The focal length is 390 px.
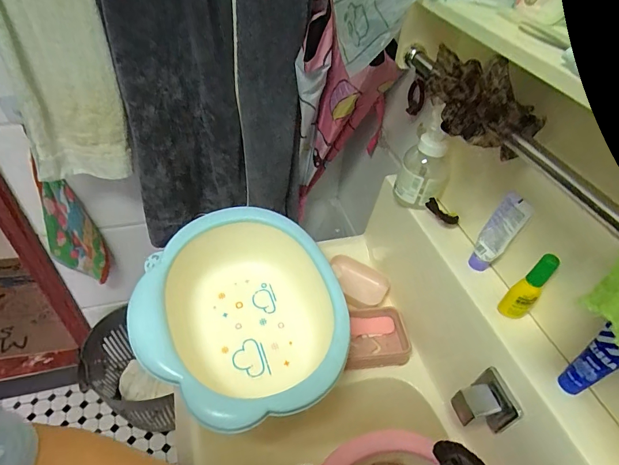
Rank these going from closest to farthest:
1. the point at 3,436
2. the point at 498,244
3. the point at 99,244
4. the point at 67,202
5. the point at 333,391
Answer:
the point at 3,436, the point at 498,244, the point at 333,391, the point at 67,202, the point at 99,244

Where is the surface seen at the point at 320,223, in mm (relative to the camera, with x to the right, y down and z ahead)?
(33, -27, 1205)

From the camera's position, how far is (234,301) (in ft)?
2.12

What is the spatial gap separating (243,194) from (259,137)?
0.15 m

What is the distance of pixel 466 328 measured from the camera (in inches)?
25.09

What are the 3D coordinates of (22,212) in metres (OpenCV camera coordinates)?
(-0.679, -0.048, 0.930)

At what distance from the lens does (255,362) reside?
59.2cm

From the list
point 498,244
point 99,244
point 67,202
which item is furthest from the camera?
point 99,244

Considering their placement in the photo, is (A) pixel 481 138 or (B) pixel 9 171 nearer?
(A) pixel 481 138

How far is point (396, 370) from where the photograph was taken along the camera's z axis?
0.60 m

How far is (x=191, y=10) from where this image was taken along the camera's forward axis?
662 mm

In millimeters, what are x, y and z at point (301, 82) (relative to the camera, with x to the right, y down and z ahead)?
(-15, -276, 725)

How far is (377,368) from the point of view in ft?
1.96

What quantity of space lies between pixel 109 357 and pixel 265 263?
0.92 metres

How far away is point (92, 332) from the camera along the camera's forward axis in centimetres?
122.4

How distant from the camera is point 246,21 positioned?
2.196 feet

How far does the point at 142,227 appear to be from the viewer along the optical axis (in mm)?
1024

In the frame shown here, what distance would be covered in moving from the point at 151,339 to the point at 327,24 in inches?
21.73

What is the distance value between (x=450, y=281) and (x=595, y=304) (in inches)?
15.89

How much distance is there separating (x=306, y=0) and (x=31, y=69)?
495 millimetres

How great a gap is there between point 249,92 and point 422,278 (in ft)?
1.60

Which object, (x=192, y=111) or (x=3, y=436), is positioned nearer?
(x=3, y=436)
